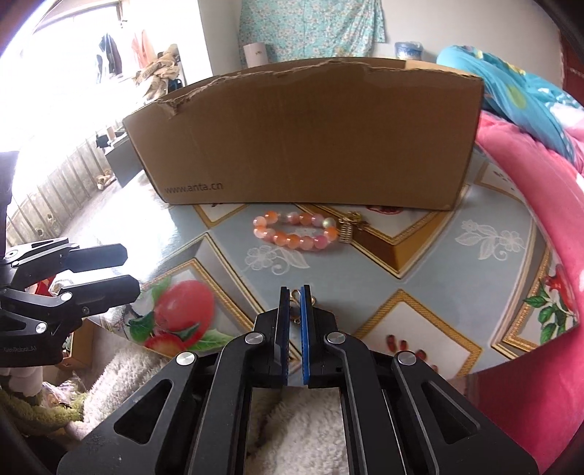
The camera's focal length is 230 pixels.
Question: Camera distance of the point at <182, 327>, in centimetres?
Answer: Its depth is about 12.4 centimetres.

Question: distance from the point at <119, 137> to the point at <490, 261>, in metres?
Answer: Around 1.858 metres.

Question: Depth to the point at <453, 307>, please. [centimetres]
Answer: Around 10.8 centimetres.

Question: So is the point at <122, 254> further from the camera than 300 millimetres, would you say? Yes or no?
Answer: no

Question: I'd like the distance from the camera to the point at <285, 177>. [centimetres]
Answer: It's roughly 17.0 centimetres from the lens.

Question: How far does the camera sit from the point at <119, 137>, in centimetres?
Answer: About 108.1 centimetres.

